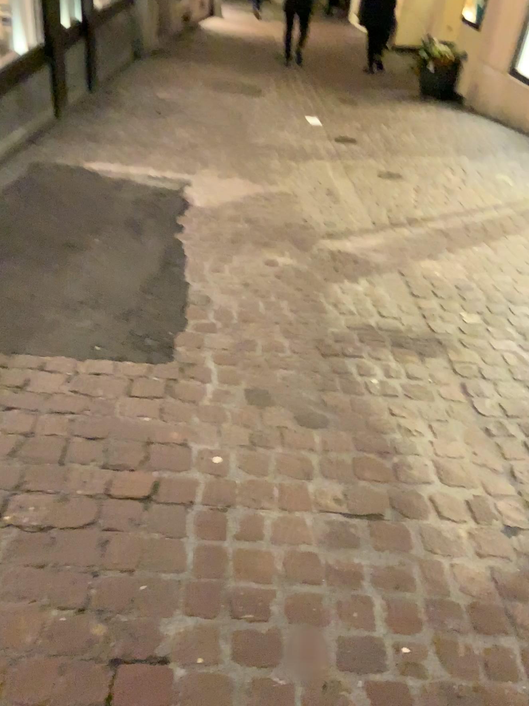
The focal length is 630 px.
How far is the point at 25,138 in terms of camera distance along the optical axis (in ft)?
13.0

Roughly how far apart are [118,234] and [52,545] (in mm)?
1829

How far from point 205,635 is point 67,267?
5.78 feet

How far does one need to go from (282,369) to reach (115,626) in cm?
107

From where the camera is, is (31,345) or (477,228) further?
(477,228)

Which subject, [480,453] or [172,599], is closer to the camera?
[172,599]

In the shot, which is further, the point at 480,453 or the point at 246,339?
the point at 246,339

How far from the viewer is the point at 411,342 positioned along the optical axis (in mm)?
2458

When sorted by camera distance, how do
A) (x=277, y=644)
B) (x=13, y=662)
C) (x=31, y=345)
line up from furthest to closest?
(x=31, y=345) → (x=277, y=644) → (x=13, y=662)

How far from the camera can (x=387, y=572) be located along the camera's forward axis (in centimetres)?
152

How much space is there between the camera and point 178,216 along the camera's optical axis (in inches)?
128

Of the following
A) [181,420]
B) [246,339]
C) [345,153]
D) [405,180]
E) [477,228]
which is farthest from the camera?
[345,153]

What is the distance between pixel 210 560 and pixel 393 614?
0.42m

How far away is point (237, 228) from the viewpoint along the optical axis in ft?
10.6

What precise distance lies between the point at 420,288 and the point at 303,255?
572mm

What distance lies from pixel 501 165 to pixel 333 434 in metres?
3.85

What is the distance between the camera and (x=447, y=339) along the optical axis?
8.23ft

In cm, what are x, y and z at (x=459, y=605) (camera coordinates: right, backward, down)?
(44, -146, 57)

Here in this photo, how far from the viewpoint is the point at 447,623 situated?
4.65 feet

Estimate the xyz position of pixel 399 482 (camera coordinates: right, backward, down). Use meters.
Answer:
(0.38, -1.78, 0.36)

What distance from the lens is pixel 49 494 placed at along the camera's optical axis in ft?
5.20

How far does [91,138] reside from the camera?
4.19m

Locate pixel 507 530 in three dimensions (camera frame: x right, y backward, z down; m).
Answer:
(0.64, -1.69, 0.47)
